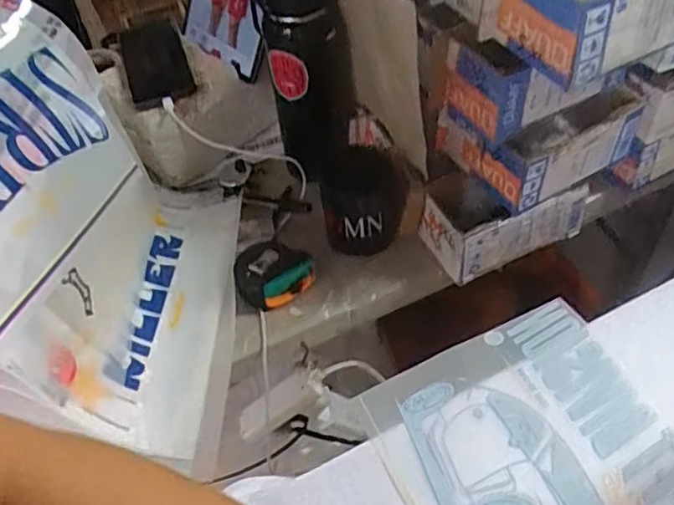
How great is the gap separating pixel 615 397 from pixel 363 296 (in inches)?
12.15

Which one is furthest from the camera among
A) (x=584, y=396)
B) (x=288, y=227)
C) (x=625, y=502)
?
(x=288, y=227)

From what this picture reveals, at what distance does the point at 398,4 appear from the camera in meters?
0.595

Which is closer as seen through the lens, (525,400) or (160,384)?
(525,400)

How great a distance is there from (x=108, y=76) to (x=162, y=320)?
0.322m

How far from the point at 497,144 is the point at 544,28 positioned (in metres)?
0.119

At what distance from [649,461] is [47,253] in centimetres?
46.0

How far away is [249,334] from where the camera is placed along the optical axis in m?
0.686

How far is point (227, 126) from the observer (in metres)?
0.857

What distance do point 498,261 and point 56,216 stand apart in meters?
0.434

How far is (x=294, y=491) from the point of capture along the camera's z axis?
44.1cm

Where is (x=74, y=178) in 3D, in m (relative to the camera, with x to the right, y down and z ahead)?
(-0.241, -0.068, 0.596)

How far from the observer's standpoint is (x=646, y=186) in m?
0.775

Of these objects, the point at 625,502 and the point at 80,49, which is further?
the point at 80,49

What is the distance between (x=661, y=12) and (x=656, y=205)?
0.619 m

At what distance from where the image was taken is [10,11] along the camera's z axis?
656mm

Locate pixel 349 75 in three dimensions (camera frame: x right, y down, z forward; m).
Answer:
(0.014, -0.203, 0.742)

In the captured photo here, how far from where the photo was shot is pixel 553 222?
689mm

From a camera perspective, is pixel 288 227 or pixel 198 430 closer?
pixel 198 430

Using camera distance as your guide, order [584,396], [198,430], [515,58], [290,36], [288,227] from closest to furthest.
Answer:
[584,396] → [515,58] → [198,430] → [290,36] → [288,227]

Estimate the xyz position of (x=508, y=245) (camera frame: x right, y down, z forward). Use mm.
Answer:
(180, -7, 681)

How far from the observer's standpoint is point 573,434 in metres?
0.444

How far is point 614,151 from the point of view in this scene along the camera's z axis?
660mm
